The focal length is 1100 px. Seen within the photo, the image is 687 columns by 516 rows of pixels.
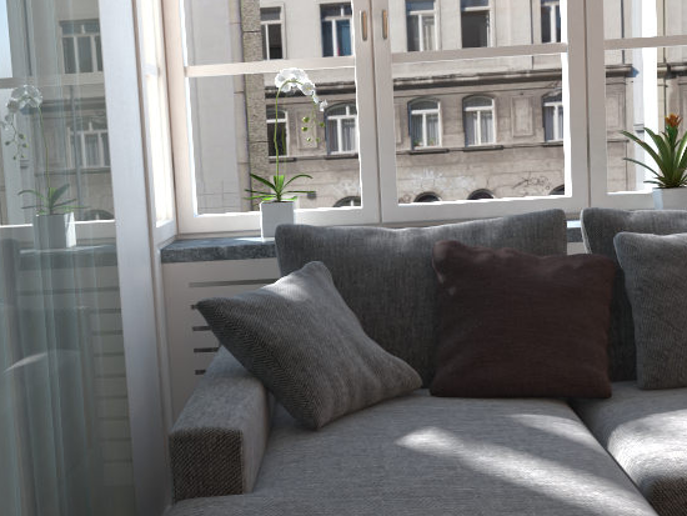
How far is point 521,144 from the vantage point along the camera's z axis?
2254 inches

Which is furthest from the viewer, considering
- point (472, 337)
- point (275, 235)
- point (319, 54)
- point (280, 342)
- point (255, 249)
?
point (319, 54)

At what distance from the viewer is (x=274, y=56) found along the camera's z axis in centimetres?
6070

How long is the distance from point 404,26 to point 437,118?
5.14 m

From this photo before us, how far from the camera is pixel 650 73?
2716cm

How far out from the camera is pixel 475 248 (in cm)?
304

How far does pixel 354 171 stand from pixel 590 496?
58.3 meters

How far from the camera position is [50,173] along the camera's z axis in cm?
219

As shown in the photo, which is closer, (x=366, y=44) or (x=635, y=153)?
(x=366, y=44)

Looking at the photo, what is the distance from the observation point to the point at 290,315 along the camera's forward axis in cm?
273

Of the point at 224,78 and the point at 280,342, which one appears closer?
the point at 280,342

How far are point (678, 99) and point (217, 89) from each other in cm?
2394

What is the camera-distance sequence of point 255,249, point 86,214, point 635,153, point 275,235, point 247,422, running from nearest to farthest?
point 247,422 < point 86,214 < point 275,235 < point 255,249 < point 635,153

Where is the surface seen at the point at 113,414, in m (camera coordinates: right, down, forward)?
(-0.56, 0.38, 2.63)

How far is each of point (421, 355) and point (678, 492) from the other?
2.95 ft

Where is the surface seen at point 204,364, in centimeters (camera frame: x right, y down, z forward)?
(-44, 33, 345)

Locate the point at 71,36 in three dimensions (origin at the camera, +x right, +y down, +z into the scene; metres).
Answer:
(-0.60, -0.49, 2.42)

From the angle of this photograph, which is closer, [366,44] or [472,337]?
[472,337]

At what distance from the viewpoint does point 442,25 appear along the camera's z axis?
58065mm

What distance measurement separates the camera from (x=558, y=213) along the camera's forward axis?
10.3 feet

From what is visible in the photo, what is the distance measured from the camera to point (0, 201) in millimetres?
1861

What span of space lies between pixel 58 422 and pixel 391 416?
2.85 feet

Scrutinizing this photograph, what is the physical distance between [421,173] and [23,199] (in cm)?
5743
